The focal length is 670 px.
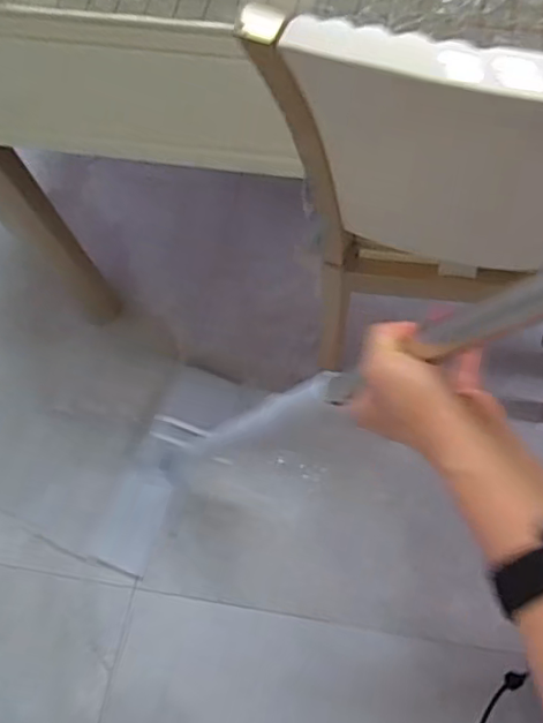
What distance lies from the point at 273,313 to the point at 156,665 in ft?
2.11

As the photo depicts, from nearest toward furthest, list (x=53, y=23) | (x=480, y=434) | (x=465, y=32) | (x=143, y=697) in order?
(x=480, y=434) → (x=465, y=32) → (x=53, y=23) → (x=143, y=697)

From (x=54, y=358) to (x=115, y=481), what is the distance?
11.31 inches

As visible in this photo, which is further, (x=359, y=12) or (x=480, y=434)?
(x=359, y=12)

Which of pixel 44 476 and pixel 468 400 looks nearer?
pixel 468 400

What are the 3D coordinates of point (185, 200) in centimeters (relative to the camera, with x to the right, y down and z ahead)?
(-17.2, -33.3, 137.4)

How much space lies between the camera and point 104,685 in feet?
3.68

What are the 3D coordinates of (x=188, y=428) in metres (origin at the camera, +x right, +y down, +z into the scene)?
(-0.115, 0.093, 0.991)

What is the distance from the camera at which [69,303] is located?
1395mm

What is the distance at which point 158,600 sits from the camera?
3.804 feet

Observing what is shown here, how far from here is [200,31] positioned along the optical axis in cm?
56.9

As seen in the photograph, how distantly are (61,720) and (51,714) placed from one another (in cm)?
1.9

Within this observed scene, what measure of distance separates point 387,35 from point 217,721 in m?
1.03

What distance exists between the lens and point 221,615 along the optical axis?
1133mm

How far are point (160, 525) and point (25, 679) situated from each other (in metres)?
0.30

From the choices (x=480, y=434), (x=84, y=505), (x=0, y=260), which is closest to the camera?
(x=480, y=434)

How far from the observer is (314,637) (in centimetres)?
110.4

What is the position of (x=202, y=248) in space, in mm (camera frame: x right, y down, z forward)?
(-138, -236, 1387)

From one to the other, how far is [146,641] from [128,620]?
46 mm

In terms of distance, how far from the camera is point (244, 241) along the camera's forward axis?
1.37m

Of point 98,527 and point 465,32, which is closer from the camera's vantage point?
point 465,32

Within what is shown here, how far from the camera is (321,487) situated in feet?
3.88

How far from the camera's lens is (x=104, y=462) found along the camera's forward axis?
1255mm
